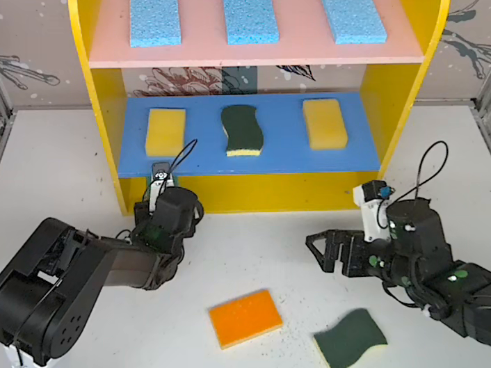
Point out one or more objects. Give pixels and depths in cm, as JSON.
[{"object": "yellow sponge on scourers", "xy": [326, 126], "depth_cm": 97.5}, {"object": "orange topped sponge", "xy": [237, 321], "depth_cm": 88.0}, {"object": "yellow shelf unit", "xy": [220, 152], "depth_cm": 95.4}]
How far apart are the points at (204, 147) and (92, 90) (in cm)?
26.7
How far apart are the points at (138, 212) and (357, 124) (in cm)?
45.9
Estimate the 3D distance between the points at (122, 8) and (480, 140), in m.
0.866
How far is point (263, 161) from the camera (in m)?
0.953
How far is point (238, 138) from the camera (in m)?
0.955
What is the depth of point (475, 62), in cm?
119.2
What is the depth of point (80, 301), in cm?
50.9
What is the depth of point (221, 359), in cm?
85.9
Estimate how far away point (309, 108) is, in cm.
101.2
